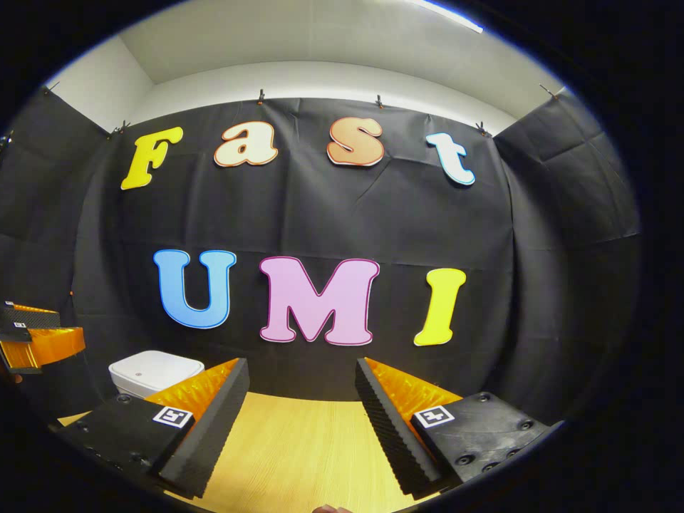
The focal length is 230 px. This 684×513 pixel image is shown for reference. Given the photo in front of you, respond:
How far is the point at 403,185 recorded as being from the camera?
2.293ft

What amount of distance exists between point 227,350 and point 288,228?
52.8 centimetres

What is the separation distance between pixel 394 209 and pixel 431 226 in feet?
0.457

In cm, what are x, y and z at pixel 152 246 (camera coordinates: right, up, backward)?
(-68.7, 5.1, -61.0)

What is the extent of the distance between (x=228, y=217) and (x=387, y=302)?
1.939ft

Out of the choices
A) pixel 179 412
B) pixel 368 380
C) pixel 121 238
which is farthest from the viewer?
pixel 121 238

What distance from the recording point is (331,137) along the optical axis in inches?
27.70

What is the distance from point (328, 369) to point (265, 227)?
57.3 cm

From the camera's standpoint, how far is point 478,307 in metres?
0.704

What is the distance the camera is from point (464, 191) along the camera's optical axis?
0.709 meters

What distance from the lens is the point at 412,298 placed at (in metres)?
0.683

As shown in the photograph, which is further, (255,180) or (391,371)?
(255,180)

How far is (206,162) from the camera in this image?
0.641 metres

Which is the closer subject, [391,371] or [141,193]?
[391,371]

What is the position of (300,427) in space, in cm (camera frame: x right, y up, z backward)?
(-9.8, -60.3, -50.0)

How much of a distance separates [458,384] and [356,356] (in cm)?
50.8

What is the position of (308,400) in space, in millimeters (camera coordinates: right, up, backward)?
(-101, -613, -684)

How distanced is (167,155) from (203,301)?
2.266ft

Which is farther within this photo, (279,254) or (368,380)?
(279,254)

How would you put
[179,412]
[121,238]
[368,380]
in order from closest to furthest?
[179,412] < [368,380] < [121,238]

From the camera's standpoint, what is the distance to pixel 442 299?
2.262 ft

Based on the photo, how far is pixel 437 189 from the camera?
704 millimetres

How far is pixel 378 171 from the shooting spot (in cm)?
70.0
